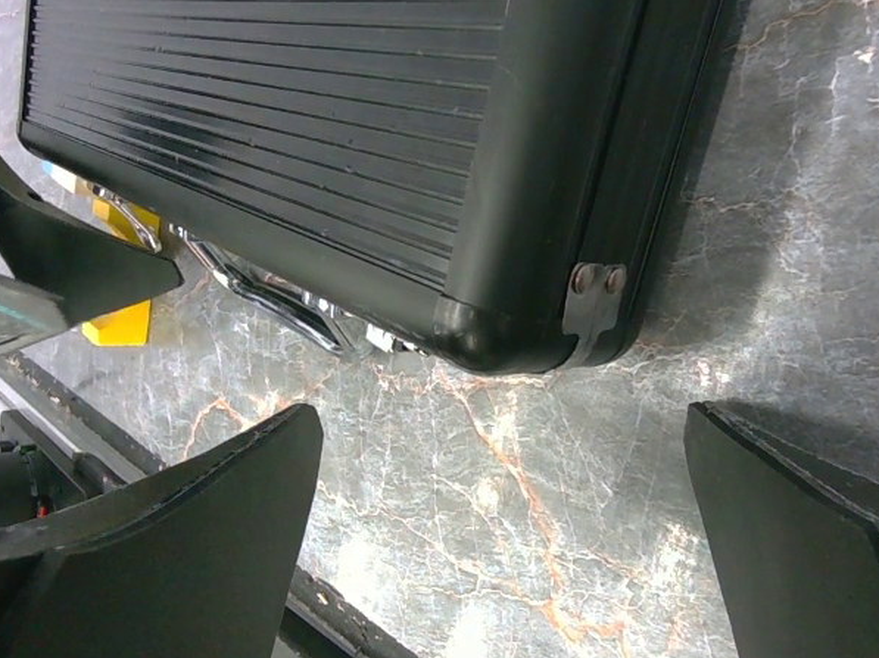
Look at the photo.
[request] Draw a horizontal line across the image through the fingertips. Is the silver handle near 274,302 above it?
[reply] yes
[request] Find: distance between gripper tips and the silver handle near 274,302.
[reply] 14.8 cm
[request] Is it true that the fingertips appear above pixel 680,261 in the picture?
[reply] no
